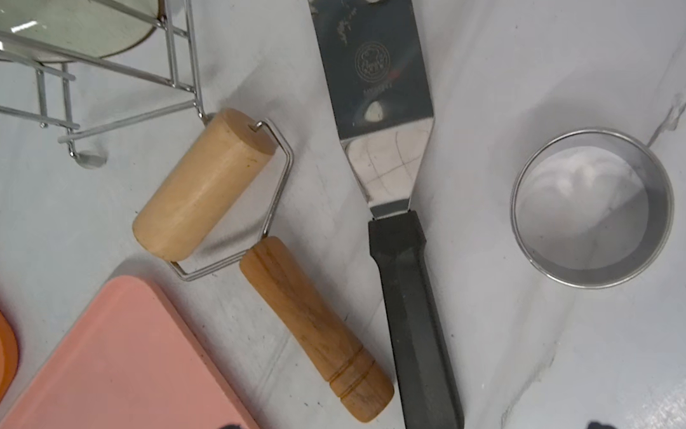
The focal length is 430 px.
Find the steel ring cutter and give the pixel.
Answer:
(593, 206)

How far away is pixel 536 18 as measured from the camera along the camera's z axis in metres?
0.219

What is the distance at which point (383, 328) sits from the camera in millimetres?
260

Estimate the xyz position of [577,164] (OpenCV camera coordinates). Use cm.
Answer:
(12.6, -2.5, 21.0)

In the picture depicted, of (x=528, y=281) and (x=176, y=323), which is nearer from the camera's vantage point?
(x=528, y=281)

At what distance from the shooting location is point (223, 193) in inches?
10.79

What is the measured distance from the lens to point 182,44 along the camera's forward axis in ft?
1.074

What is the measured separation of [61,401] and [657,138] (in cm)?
44.9

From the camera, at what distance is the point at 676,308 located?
0.624 ft

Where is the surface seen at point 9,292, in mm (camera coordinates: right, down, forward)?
(-267, 59, 404)

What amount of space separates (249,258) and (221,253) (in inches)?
2.45

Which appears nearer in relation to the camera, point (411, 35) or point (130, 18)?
point (411, 35)

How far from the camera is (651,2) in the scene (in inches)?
7.66

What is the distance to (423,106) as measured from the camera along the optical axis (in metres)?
0.244

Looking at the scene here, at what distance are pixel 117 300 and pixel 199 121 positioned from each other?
14.0cm

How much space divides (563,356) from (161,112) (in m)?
0.305

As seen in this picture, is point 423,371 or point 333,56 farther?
point 333,56

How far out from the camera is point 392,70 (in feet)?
0.820
